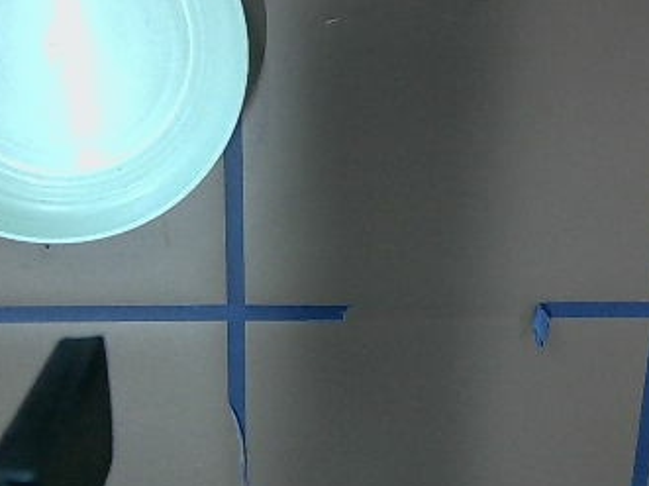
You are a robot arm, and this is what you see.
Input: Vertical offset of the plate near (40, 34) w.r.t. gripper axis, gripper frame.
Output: For the arm to point straight at the plate near (40, 34), its up/down shift in the gripper's own frame is 2.6 cm up.
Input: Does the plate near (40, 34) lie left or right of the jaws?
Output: Aligning the TCP with the plate near (40, 34) requires a shift to the left.
